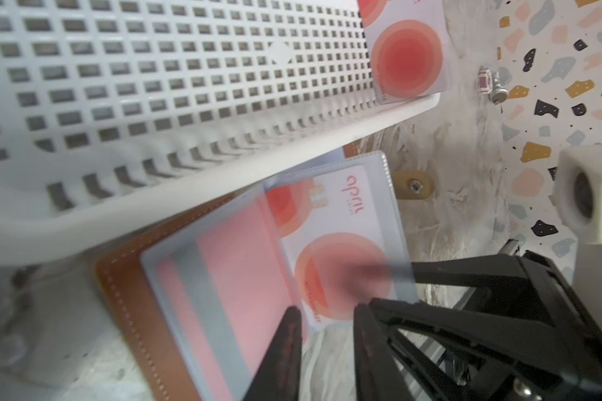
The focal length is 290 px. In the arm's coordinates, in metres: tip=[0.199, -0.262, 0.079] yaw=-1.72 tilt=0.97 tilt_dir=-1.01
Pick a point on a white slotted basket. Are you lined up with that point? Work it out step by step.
White slotted basket: pixel (143, 64)
Spot straight below the gripper: (222, 285)
Offset right in the image ≈ -0.037 m
Offset up in the image ≈ 0.090 m
Image right, in the arm's axes = (cos(yaw), sin(yaw)) = (cos(-1.72), sin(-1.72)) = (-0.149, -0.989)
Image up, in the arm's axes = (-sin(yaw), cos(yaw)) = (0.989, -0.149)
Move = offset right · image right + offset up · image up = -0.037 · (-0.149, -0.989) + 0.090 · (0.989, -0.149) = (0.095, 0.023) m
Goal = tip + move = (0.199, -0.262) + (0.095, 0.023) = (0.294, -0.239) m
Distance to move = √(0.095² + 0.023²) = 0.098 m
Lined up (within 0.02 m)? 0.098 ≥ 0.02, so no
